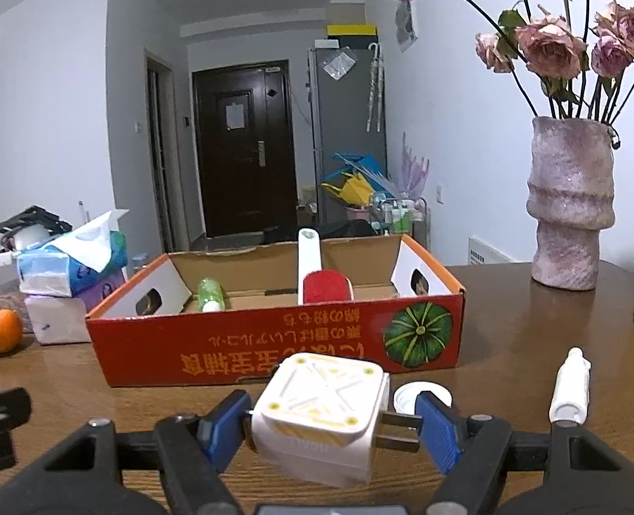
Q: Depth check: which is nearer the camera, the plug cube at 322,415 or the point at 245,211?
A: the plug cube at 322,415
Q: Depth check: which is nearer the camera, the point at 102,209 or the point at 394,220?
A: the point at 394,220
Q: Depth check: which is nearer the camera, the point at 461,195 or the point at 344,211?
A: the point at 461,195
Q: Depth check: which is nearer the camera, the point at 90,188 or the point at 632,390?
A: the point at 632,390
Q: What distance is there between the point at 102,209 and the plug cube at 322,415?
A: 283 centimetres
